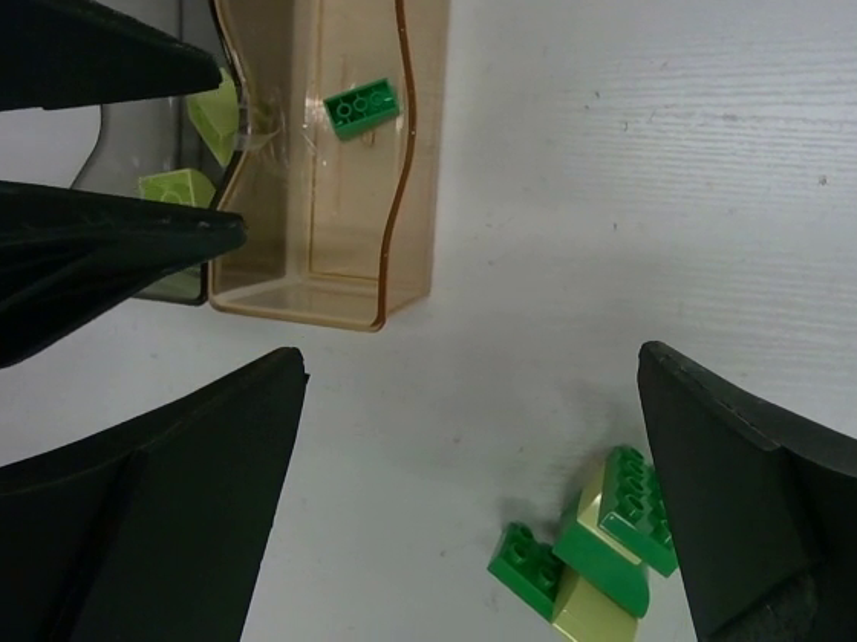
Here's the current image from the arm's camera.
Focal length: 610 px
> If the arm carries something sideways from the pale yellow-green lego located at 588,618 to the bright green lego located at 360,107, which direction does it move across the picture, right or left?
Left
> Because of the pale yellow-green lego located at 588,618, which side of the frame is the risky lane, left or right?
Right
